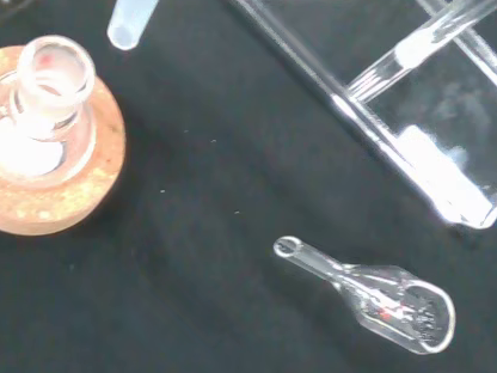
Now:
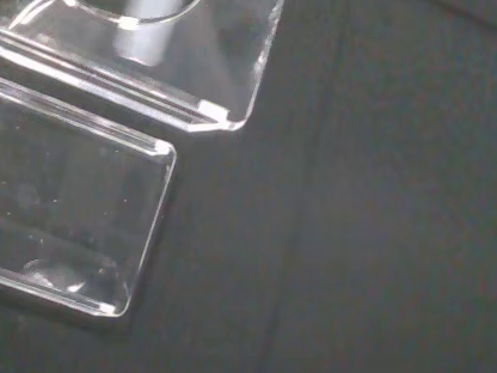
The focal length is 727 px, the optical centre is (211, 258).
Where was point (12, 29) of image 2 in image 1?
out of view
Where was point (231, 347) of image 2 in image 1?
out of view
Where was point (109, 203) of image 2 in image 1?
[491, 142]
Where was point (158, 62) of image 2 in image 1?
out of view
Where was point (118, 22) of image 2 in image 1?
out of view
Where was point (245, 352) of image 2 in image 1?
out of view
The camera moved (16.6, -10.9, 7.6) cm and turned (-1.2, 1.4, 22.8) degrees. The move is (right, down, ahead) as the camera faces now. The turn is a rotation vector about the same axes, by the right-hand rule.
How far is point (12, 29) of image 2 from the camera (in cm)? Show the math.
Match in image 1: out of view, so can't triangulate
Depth by eye ~ 17.6 cm
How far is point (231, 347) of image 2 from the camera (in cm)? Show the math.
Match in image 1: out of view, so can't triangulate
Depth by eye ~ 36.4 cm
